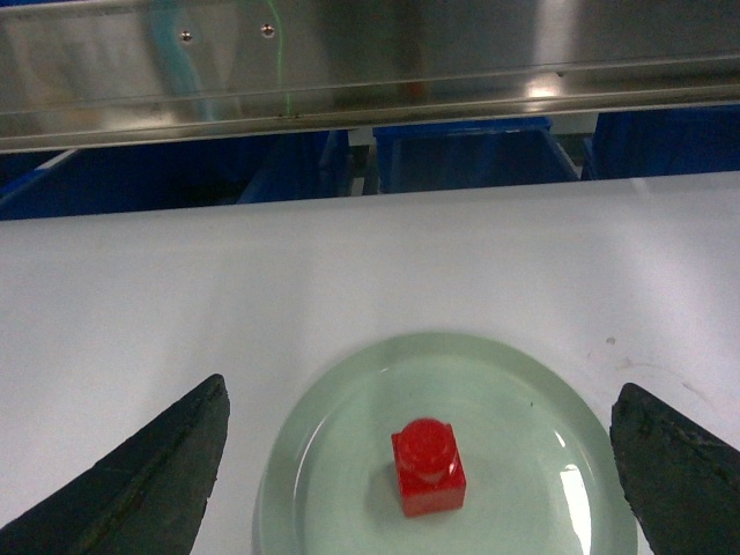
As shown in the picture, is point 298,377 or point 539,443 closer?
point 539,443

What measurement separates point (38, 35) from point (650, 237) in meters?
0.464

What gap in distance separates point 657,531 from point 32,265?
478 mm

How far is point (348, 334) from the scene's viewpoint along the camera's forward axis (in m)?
0.323

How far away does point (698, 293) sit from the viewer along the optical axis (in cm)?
32.3

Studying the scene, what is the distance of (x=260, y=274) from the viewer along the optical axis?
372 millimetres

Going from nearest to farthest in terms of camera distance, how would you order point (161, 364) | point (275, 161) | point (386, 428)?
point (386, 428) < point (161, 364) < point (275, 161)

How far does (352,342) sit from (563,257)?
0.176 m

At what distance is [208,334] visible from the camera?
335mm

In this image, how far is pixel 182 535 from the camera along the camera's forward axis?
8.2 centimetres

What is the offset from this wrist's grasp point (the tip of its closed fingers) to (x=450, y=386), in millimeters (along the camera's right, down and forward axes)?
(36, 38, 183)

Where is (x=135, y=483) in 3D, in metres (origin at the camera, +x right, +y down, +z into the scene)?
(-0.035, 0.029, 0.068)

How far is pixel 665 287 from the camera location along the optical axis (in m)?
0.328

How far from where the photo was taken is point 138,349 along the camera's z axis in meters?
0.331

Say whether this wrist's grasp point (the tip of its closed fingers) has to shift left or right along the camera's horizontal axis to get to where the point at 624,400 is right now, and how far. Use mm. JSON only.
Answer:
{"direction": "right", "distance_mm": 43}

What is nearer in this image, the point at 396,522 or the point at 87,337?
the point at 396,522

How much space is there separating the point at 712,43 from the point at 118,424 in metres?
0.457

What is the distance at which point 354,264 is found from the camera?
37.1cm

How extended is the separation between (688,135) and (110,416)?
724mm

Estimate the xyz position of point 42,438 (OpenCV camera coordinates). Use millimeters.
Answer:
(-209, 95, 290)

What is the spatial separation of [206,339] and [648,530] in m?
0.299

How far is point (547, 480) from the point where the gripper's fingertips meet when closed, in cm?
17.9

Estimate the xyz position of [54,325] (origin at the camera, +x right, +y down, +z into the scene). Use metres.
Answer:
(-0.246, 0.030, 0.354)

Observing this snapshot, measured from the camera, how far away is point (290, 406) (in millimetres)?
288

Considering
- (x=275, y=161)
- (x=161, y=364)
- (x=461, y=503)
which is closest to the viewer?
(x=461, y=503)

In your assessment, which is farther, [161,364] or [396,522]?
[161,364]

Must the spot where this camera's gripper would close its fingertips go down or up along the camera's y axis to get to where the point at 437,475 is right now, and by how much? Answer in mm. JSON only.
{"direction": "down", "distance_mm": 60}
